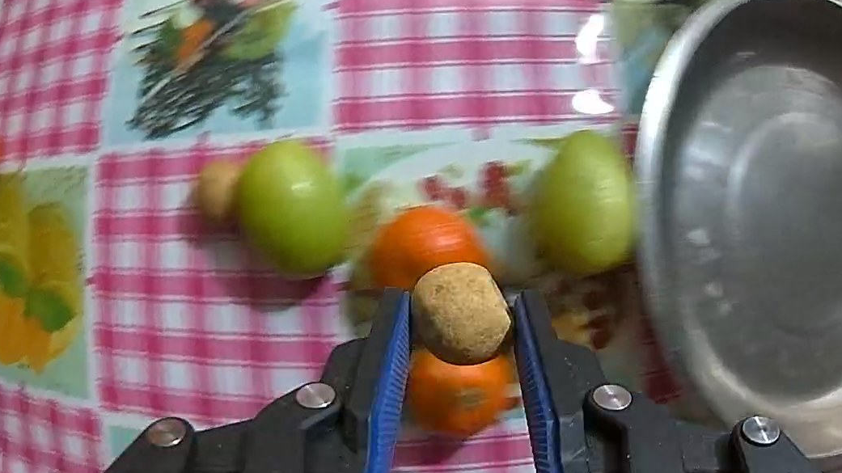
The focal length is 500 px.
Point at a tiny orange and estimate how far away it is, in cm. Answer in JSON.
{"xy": [423, 238], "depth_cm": 16.4}
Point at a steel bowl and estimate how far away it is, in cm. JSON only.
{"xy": [792, 137], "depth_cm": 21.2}
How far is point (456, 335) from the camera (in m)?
0.106
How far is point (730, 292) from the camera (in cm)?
19.4
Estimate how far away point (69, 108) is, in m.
0.200
